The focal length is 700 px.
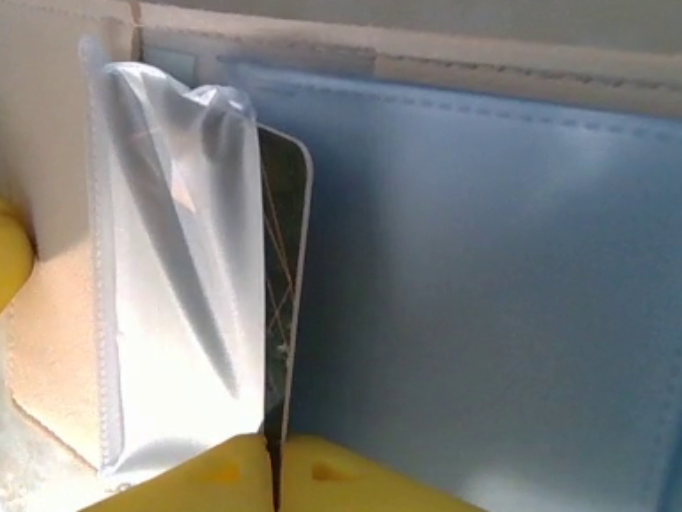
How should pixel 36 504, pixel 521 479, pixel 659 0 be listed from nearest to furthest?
pixel 659 0 < pixel 521 479 < pixel 36 504

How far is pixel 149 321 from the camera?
0.134 metres

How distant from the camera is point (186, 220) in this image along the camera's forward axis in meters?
0.119

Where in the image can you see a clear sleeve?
(170, 275)

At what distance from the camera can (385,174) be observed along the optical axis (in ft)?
0.347

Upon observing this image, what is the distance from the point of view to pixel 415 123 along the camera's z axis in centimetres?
10.2

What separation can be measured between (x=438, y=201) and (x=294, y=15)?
0.038 meters

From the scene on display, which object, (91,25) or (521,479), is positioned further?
(91,25)

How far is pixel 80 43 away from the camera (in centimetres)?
13.5

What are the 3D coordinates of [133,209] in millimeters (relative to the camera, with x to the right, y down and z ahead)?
(-39, -9, 129)

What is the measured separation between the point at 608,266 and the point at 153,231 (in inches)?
3.01

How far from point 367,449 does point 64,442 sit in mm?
87

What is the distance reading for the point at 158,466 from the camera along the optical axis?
142mm

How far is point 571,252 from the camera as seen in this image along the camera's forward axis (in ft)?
0.309

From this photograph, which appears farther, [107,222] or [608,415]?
[107,222]

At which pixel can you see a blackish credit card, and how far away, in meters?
[287,293], 0.107 meters

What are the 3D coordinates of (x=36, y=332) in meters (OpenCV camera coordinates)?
(-0.073, 0.018, 0.163)

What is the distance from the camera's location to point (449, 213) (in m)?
0.102

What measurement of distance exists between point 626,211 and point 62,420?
13.3 cm
